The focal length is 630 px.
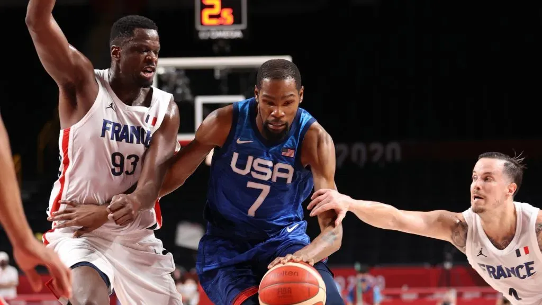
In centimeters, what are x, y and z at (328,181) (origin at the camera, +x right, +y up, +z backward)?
(35, -17, -377)

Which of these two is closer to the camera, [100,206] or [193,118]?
[100,206]

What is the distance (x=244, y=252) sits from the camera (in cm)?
385

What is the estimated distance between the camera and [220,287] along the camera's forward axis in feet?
12.5

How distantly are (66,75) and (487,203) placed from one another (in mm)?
2831

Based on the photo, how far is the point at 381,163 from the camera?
17031mm

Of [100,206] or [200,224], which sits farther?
[200,224]

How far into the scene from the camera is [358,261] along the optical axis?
1508cm

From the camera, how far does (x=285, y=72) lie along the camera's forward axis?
3.64 metres

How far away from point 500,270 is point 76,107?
2.99 m

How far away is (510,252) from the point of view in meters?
4.25

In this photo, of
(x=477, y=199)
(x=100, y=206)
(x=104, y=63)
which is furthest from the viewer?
(x=104, y=63)

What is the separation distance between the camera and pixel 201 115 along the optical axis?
884 cm

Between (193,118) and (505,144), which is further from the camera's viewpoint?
(505,144)

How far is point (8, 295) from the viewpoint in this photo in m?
10.2

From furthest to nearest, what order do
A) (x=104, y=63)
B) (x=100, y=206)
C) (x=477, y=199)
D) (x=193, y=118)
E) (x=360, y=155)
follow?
(x=360, y=155) > (x=104, y=63) > (x=193, y=118) > (x=477, y=199) > (x=100, y=206)

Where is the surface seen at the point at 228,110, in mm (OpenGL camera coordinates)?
(-264, 260, -3941)

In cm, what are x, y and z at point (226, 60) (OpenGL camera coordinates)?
(-61, 127, -870)

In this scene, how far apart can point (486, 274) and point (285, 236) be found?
1587 millimetres

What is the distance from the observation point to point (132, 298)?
3.76 meters

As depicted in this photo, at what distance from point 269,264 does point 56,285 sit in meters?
1.70

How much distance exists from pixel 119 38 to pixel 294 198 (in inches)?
57.6

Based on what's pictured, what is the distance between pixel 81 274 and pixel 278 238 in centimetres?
118
